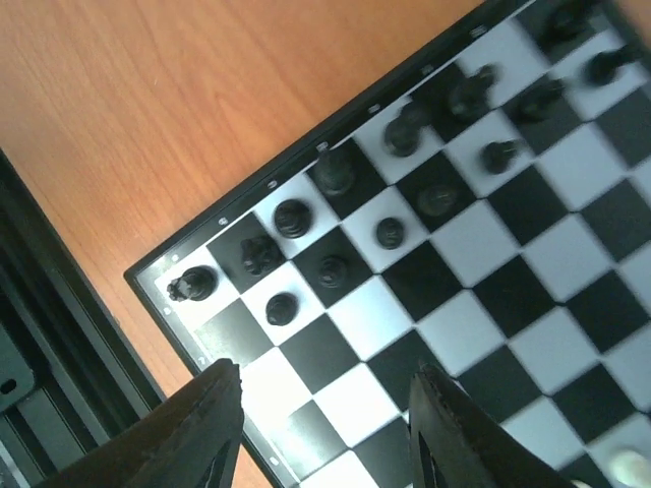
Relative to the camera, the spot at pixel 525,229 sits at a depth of 0.193 metres.
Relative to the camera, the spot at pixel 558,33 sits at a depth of 0.192 metres.
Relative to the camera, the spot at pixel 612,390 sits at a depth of 0.190 metres.
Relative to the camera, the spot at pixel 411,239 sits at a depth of 0.197 metres.
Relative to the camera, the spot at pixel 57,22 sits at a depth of 0.226 metres.
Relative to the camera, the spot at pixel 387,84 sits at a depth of 0.198 metres.
